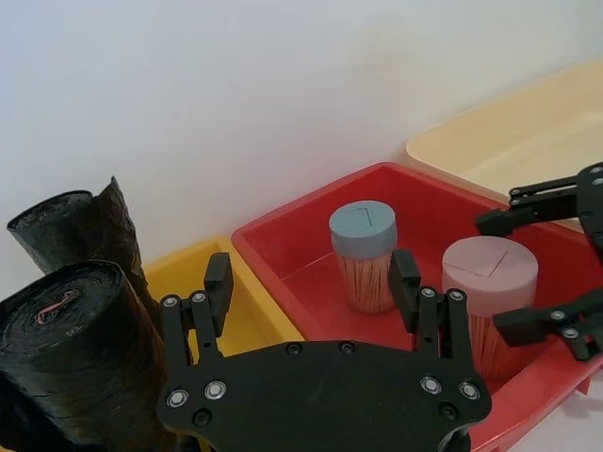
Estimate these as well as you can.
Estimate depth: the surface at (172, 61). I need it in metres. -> 0.284
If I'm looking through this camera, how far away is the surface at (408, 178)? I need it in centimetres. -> 37.5
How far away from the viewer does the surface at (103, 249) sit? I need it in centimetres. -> 22.4
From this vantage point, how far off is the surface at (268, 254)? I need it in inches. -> 14.3
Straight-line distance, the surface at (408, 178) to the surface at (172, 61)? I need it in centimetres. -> 24.0
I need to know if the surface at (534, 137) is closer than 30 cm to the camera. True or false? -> false
